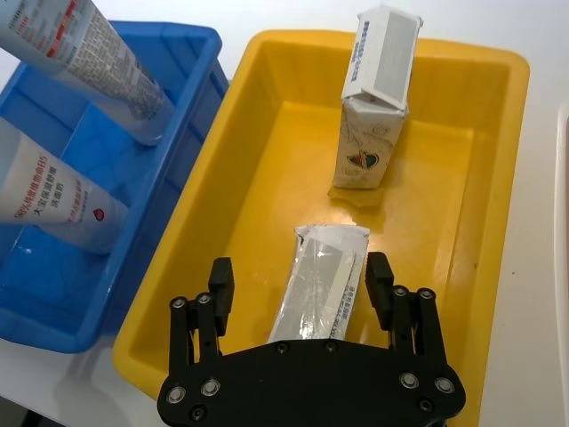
1. I'd like the distance from the camera to the blue crate at pixel (191, 53). Report lengths in inches.
11.0
2. how far away is the spot at (253, 124) from the camera in this shot
Report lengths in inches.
10.4
3. Can you see whether the spot at (24, 189) or the spot at (352, 233) is farther from the camera?
spot at (24, 189)
4. What distance is the spot at (320, 99) from the camera at, in inches?
11.3
5. Please compare the spot at (359, 22) and the spot at (92, 245) and say which is nearer to the camera.
spot at (359, 22)
